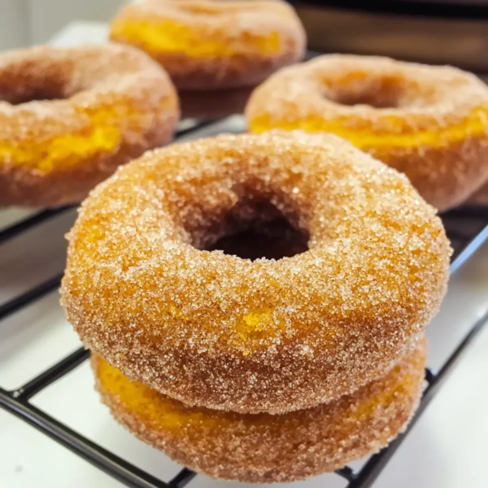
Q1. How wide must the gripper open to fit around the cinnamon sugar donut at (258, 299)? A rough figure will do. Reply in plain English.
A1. The breadth of the cinnamon sugar donut at (258, 299) is about 8 cm.

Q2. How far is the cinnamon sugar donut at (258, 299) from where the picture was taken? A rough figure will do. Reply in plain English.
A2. The z-distance from the camera to the cinnamon sugar donut at (258, 299) is 18 cm.

